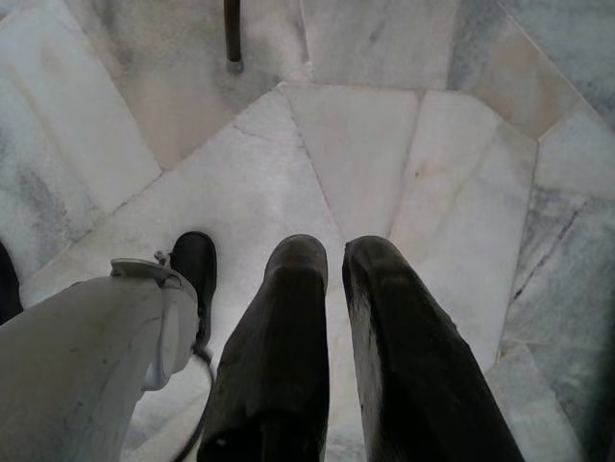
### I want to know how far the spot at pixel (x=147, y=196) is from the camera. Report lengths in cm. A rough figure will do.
Close to 63 cm.

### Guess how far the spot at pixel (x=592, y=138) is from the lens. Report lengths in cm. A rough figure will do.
72 cm or so.

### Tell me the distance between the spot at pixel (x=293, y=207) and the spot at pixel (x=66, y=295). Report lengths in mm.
roughly 474 mm

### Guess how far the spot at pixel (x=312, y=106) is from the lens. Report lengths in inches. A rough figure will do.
26 in or so.

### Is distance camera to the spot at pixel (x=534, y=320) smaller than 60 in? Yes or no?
yes

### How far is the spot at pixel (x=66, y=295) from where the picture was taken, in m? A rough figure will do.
The depth is 0.20 m.

